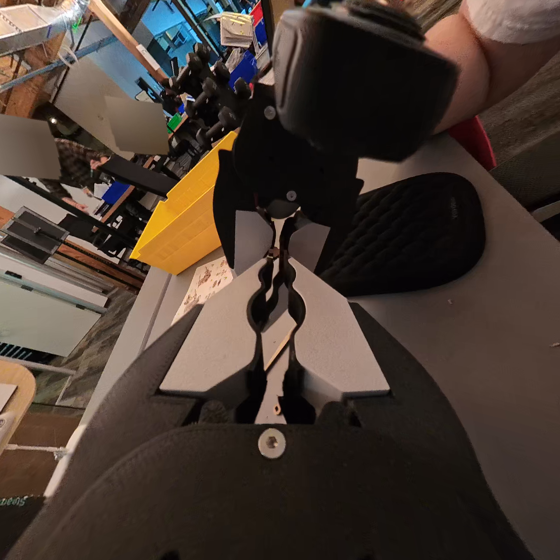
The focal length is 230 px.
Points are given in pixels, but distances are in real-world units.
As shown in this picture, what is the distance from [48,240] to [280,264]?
8.065 feet

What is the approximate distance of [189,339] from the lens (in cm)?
8.0

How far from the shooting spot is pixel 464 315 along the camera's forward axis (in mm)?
170

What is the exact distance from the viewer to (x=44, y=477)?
72.29 inches

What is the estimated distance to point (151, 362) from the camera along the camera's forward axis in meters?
0.07

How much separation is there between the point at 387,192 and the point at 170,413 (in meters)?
0.27

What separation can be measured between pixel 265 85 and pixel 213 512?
0.16 meters

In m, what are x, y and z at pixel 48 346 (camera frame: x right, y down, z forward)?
(-3.507, 1.014, 3.560)

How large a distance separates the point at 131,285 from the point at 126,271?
0.28 m

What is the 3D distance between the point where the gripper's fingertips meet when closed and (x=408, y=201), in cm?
15.8

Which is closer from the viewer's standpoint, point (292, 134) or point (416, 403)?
point (416, 403)

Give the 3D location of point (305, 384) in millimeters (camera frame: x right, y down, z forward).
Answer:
(8, 31, 71)

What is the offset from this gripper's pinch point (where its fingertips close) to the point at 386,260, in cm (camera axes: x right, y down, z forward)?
(9.6, -0.3, 5.7)

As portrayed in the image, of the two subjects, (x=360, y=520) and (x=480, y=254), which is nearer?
(x=360, y=520)

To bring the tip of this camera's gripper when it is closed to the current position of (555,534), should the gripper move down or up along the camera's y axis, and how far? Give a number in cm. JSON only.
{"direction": "down", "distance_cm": 13.0}

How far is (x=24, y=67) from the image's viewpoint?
14.988 feet

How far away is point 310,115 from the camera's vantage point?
2.26 inches

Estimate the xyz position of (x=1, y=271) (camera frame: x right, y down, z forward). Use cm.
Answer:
(-344.9, -9.9, 290.5)

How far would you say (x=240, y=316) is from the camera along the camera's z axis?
0.09m

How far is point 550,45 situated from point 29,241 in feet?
8.44

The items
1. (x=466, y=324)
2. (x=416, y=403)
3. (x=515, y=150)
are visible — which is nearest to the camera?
(x=416, y=403)

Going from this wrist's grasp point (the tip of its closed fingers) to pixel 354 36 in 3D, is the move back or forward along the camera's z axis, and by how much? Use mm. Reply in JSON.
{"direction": "back", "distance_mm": 105}

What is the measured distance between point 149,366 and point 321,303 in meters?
0.06

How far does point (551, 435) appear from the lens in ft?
0.40

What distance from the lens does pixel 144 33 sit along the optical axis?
491.3 cm

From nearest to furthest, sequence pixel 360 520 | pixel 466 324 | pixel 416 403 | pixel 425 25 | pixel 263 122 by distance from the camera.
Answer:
1. pixel 360 520
2. pixel 416 403
3. pixel 263 122
4. pixel 466 324
5. pixel 425 25

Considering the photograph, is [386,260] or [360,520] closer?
[360,520]
